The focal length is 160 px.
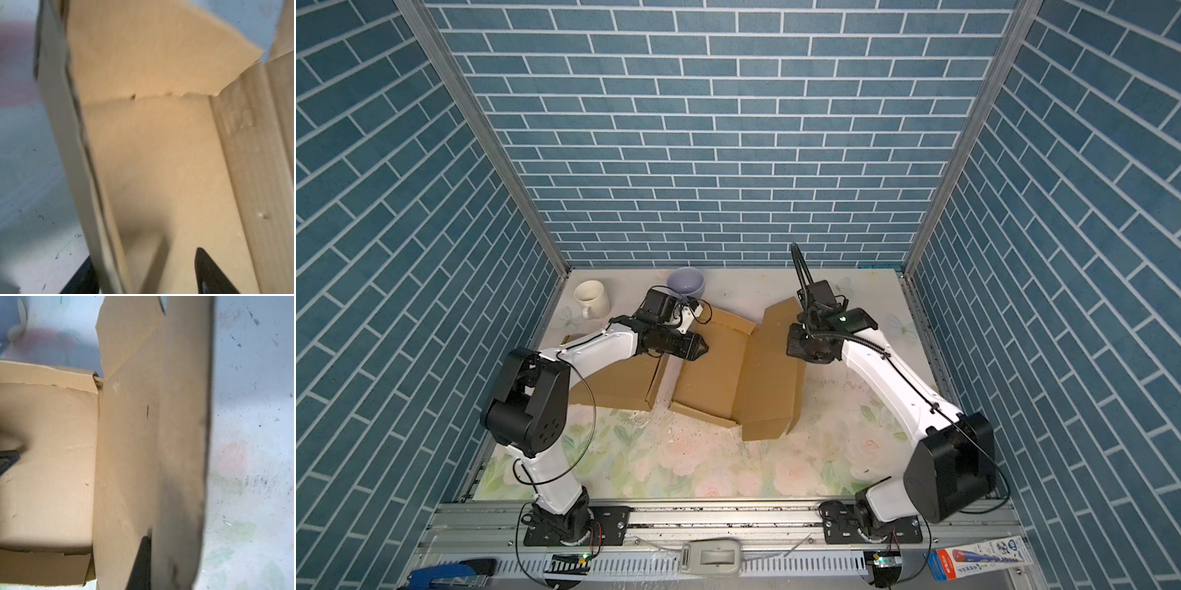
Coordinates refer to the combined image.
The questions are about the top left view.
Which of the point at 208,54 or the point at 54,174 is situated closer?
the point at 208,54

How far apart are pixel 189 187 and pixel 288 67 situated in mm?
115

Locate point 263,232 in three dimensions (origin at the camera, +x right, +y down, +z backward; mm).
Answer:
(115, 79, -156)

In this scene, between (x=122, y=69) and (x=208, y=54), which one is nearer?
(x=122, y=69)

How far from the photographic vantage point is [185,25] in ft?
0.302

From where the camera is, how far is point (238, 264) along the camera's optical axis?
0.161 metres

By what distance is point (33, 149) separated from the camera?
0.471ft

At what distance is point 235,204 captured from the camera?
6.74 inches

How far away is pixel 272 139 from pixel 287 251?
96 mm

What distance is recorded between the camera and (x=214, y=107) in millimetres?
171

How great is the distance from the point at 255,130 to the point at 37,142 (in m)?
0.198

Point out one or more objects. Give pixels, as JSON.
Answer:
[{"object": "long tray wall", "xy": [70, 157]}]

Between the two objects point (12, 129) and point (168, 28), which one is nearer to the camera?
point (168, 28)

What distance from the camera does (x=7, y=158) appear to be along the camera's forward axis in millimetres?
137

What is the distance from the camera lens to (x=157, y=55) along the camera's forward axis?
101 mm

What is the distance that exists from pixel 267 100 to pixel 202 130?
0.189 feet

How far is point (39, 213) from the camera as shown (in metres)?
0.135

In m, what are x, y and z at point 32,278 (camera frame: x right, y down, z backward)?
(-0.092, 0.098, -0.124)
